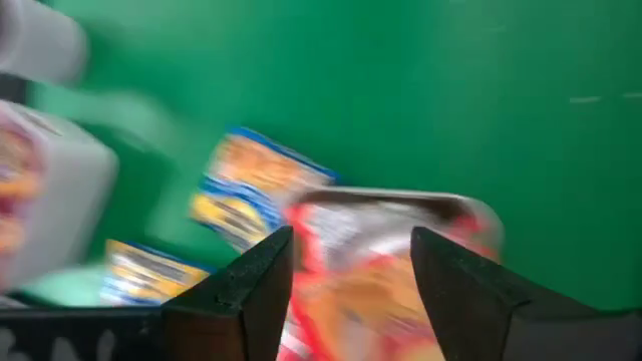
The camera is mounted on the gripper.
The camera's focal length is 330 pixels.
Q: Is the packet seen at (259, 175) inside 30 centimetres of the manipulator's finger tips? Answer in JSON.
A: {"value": true}
